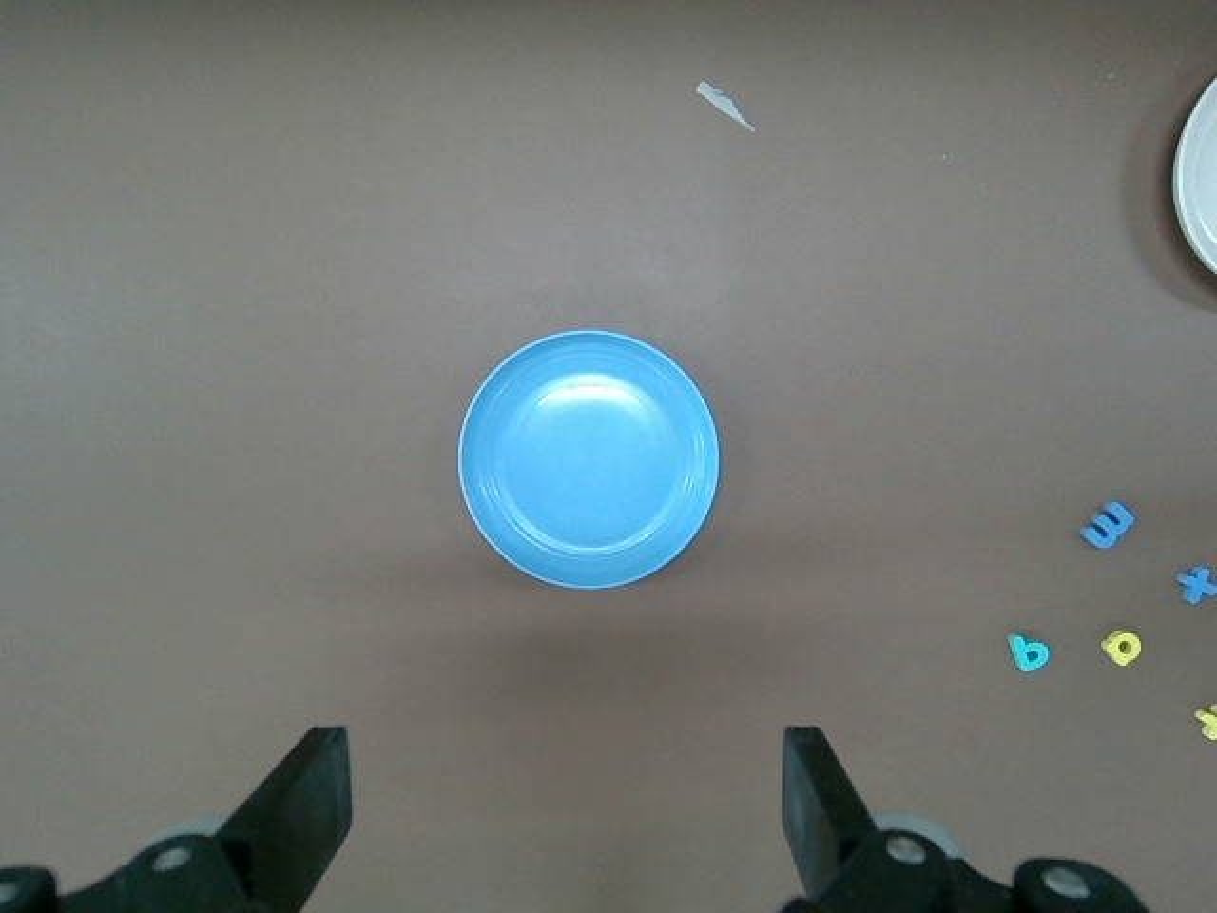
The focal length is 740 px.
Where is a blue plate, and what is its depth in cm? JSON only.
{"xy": [590, 442], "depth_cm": 57.5}
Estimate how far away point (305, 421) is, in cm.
57.7
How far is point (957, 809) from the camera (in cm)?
61.3
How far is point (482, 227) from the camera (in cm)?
56.3
